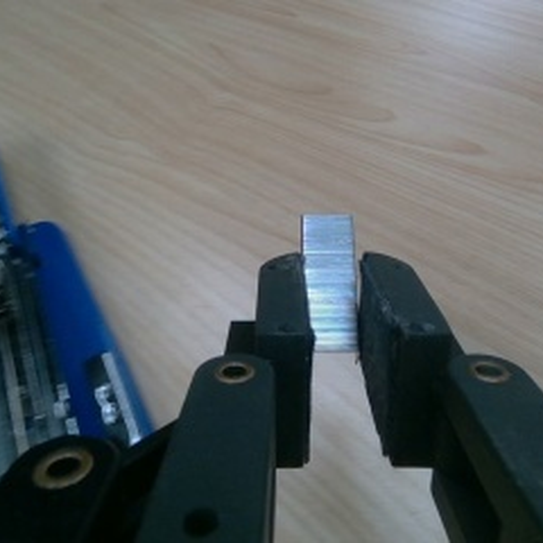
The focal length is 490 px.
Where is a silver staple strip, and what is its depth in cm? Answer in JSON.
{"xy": [324, 231], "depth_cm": 9.9}
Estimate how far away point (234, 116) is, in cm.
26.9
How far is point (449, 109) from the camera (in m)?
0.255
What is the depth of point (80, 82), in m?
0.306
